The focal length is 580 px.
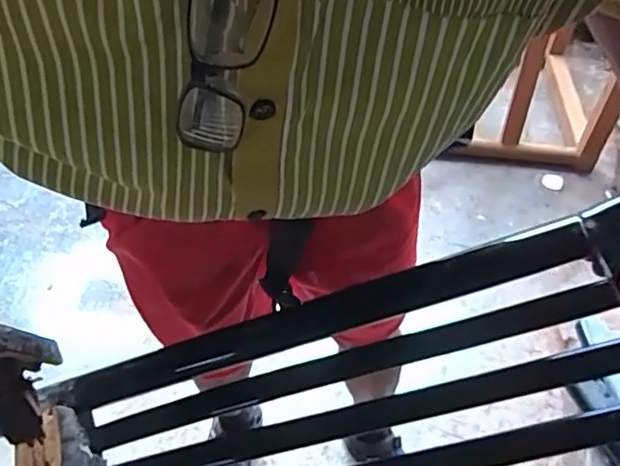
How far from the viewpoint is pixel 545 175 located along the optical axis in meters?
1.691

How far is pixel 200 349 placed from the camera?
0.608 m

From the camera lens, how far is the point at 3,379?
53.7 centimetres

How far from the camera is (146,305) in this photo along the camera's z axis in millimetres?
591

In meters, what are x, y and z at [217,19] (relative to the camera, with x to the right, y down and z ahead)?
(-0.040, -0.088, 0.239)

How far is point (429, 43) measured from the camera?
0.291 meters

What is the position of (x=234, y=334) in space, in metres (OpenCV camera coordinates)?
(-0.083, 0.108, 0.602)

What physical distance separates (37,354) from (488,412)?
0.433 metres

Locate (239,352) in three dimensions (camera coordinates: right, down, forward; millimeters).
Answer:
(-76, 124, 591)

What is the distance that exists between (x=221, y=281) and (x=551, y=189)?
1335 mm

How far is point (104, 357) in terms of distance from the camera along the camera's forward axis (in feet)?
3.973

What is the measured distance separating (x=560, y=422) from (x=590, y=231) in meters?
0.168

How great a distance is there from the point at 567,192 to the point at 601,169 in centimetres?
15.0

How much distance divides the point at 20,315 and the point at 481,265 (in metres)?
1.102

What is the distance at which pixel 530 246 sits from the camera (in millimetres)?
548

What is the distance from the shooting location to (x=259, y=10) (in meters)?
0.218

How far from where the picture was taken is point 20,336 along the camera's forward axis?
0.528 meters
